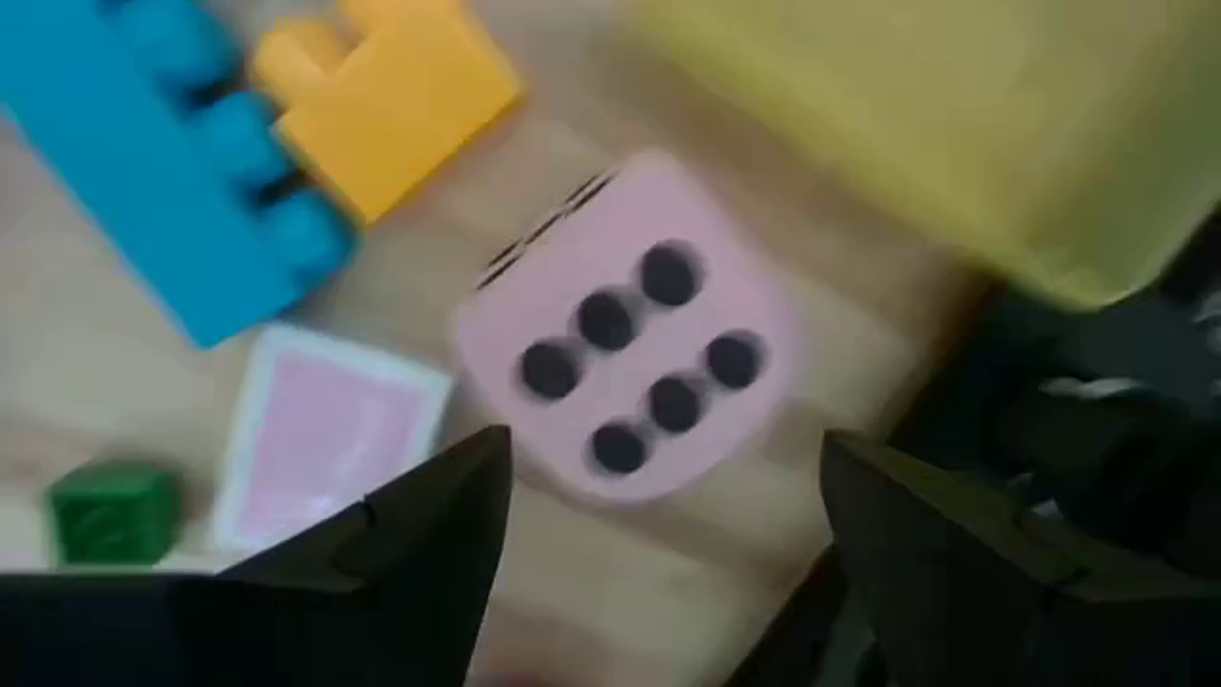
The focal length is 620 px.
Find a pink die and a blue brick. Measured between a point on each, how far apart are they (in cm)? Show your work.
Pink die: pixel (620, 353), depth ~ 16.0 cm
Blue brick: pixel (165, 172), depth ~ 17.8 cm
Gap across the image ~ 14.1 cm
Depth gap = 17.8 - 16.0 = 1.8 cm
Straight-line distance = sqrt(gap across the image**2 + depth gap**2) = sqrt(14.1**2 + 1.8**2) = 14.2 cm
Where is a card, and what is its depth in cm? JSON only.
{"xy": [327, 449], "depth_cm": 22.2}
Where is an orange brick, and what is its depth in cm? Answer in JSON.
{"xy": [392, 86], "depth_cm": 17.9}
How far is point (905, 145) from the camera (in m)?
0.23
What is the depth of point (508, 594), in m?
0.27
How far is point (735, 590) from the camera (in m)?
0.28
